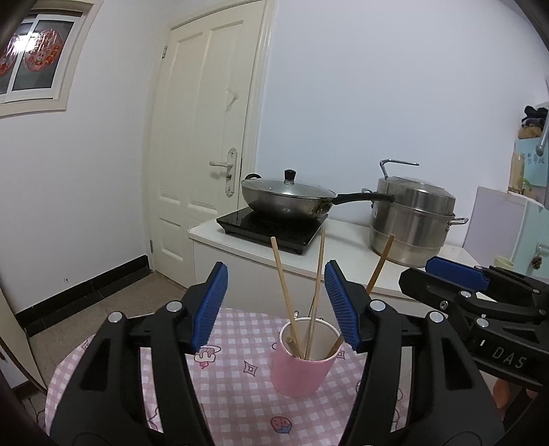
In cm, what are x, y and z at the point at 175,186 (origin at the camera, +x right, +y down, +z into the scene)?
(-64.4, -16.5, 124.9)

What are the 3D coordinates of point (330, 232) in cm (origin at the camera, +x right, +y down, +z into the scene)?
(19.4, 7.4, 74.4)

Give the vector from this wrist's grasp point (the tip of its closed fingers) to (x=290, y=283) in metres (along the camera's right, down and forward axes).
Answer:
(0.033, 0.140, 0.368)

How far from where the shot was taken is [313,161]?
2.967ft

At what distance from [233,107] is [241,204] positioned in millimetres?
508

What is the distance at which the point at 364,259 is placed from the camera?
1.805ft

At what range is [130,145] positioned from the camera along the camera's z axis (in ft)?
3.999

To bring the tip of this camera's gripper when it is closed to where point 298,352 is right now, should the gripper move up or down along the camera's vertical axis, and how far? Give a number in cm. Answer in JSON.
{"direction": "down", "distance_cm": 15.3}

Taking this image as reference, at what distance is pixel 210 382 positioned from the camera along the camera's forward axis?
0.226 m

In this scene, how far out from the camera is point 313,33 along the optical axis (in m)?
0.754

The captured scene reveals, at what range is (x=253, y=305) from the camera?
0.555 metres

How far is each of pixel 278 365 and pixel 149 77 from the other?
71.24 inches

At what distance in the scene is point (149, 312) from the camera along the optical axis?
107.8 centimetres

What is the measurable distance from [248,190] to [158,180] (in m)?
1.007

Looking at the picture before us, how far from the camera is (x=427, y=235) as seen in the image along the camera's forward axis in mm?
473

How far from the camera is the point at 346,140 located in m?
0.832

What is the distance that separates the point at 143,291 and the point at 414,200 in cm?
167.2

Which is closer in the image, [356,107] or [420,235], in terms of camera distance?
[420,235]

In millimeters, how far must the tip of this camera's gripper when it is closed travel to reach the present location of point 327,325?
184

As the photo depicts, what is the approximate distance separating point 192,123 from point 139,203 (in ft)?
2.609

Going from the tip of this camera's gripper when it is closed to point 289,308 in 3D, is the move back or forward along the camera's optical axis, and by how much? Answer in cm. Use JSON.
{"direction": "forward", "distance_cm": 12.7}

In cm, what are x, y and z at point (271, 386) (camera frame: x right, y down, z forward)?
(-0.8, 25.9, 23.6)

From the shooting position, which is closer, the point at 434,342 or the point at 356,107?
the point at 434,342

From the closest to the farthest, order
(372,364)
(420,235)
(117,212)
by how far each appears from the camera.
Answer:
(372,364)
(420,235)
(117,212)

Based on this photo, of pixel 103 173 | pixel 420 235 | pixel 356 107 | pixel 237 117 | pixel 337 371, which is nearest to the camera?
pixel 337 371

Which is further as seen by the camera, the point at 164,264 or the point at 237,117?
the point at 164,264

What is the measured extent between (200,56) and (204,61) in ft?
0.245
